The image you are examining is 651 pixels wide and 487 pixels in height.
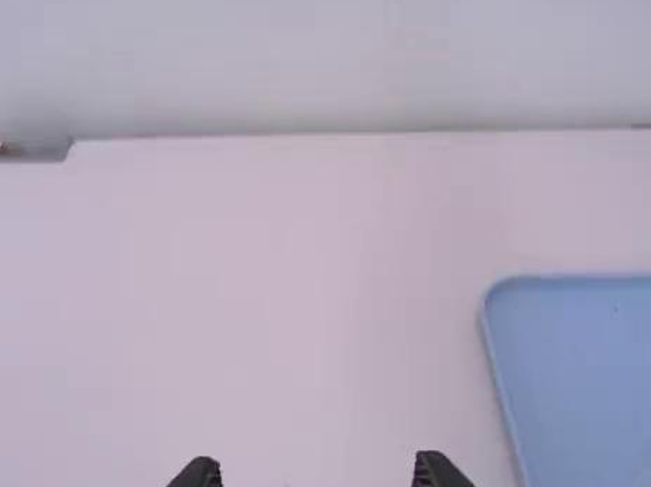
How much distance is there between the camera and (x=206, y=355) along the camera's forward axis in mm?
355

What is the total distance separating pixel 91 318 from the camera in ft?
1.225

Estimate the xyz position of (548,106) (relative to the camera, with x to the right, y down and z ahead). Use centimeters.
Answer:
(20.7, -12.6, 52.4)

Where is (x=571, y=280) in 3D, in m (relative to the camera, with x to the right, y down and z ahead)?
(0.177, 0.027, 0.401)

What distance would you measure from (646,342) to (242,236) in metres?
0.294

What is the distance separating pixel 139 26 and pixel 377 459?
0.386 metres

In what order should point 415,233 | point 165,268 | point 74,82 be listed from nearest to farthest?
point 165,268, point 415,233, point 74,82

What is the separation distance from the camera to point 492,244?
42.6cm

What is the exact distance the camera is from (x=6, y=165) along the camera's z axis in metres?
0.489

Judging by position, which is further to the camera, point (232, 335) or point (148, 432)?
point (232, 335)

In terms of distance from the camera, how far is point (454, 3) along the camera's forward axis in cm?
45.5

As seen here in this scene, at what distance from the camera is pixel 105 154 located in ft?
1.645

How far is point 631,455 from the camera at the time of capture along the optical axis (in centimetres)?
31.1

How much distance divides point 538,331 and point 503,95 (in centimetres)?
24.2

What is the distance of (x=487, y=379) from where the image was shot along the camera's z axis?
345 mm

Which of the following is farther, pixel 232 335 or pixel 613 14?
pixel 613 14

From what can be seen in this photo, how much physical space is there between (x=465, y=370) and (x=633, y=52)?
1.086 ft

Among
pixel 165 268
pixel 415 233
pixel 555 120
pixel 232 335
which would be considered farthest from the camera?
pixel 555 120

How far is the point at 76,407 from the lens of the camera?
1.072 feet

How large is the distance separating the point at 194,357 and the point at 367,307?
0.400 feet

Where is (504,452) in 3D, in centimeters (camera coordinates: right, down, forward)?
(10.3, 12.0, 31.2)

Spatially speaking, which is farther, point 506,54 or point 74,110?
point 74,110
